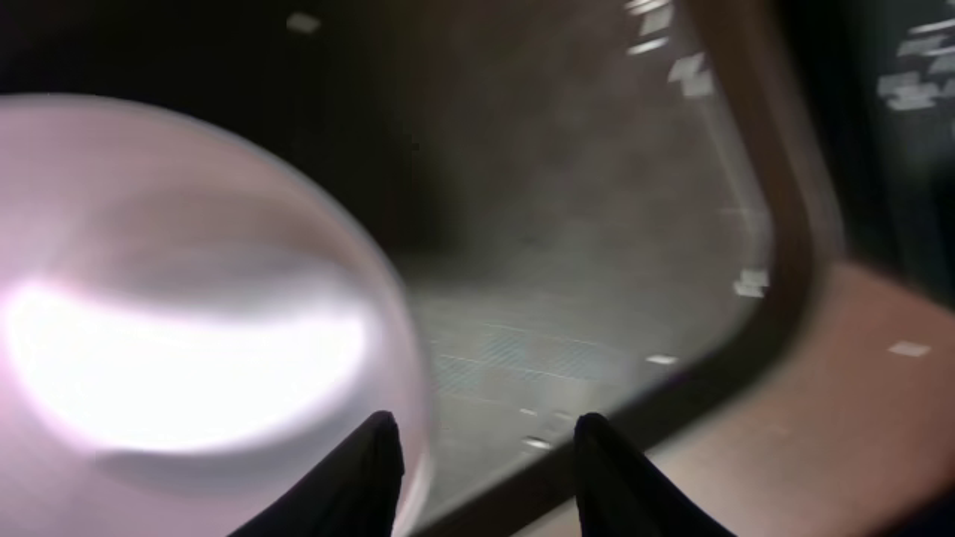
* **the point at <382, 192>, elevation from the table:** 0.000 m
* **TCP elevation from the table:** 0.061 m
